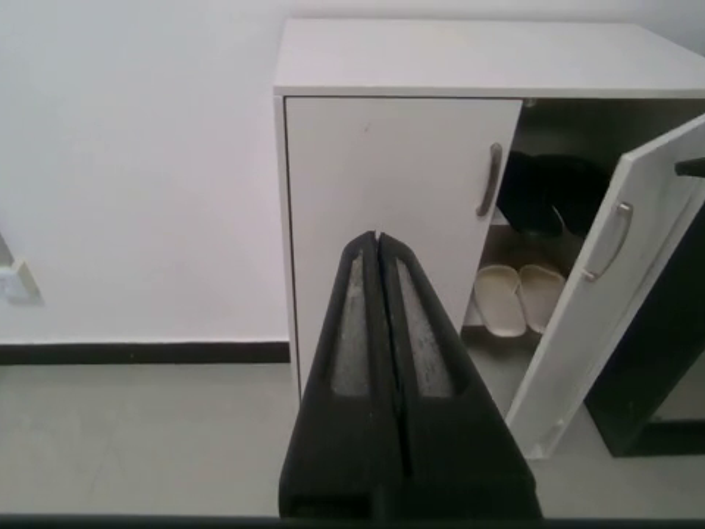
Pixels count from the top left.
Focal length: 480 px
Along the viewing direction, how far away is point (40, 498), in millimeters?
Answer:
Maybe 1016 mm.
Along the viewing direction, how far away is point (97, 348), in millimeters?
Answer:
Maybe 1219 mm.
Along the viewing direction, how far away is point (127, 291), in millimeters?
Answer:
Maybe 1115 mm.
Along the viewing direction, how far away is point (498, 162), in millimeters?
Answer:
Maybe 598 mm.
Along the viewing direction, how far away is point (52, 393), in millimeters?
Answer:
Maybe 1196 mm.
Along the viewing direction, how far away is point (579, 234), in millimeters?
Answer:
Maybe 744 mm.
